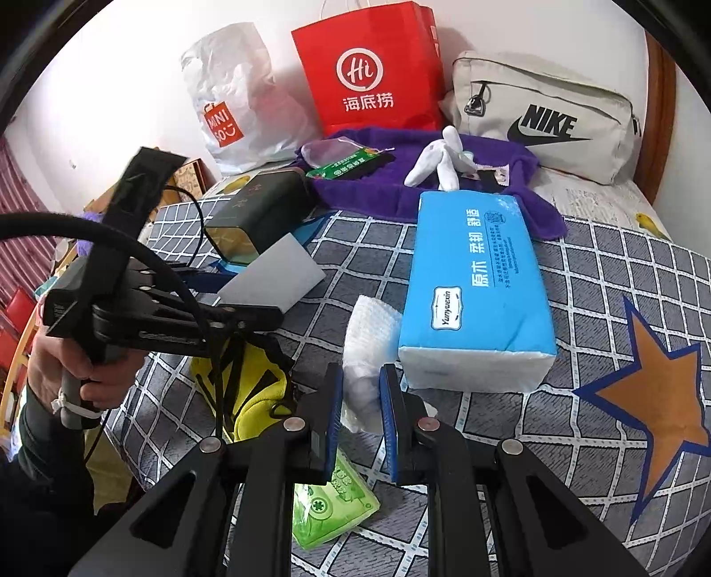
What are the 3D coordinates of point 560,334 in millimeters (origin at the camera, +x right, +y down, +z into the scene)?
(152, 25, 168)

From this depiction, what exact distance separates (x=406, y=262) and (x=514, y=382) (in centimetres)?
14.7

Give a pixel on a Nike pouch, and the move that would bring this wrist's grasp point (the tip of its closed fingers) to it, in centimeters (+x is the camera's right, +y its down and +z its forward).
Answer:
[547,116], offset (27.4, -31.3, 13.3)

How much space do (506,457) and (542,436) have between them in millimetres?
99

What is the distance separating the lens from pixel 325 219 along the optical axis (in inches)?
12.28

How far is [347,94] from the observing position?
0.379 m

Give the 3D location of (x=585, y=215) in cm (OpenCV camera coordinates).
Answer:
(28.2, -10.9, 24.5)

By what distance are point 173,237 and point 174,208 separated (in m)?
0.098

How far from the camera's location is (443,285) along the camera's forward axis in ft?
0.494

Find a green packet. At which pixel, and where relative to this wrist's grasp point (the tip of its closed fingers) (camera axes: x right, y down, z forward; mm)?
(333, 507), offset (-17, 76, -10)

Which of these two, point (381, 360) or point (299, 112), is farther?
point (299, 112)

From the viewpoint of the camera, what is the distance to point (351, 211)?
1.015ft

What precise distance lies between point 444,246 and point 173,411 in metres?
0.266

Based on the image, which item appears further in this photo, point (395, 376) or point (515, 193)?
point (515, 193)

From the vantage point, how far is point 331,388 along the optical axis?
0.100 m

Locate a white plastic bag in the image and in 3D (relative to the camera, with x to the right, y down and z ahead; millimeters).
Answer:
(231, 98), at (-235, -368, 348)

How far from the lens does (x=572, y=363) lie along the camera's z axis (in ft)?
0.494

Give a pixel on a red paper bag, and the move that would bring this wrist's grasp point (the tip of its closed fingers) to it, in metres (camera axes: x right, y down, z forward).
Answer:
(368, 70), offset (0.010, -0.415, 0.198)

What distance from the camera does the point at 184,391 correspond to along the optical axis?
20.4 centimetres

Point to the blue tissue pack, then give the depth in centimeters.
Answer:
[479,284], 14.5 centimeters

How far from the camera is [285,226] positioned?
298 mm

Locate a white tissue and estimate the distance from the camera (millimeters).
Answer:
(366,350), 139 millimeters

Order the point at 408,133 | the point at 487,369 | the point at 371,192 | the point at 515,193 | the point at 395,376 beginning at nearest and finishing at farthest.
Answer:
1. the point at 395,376
2. the point at 487,369
3. the point at 515,193
4. the point at 371,192
5. the point at 408,133
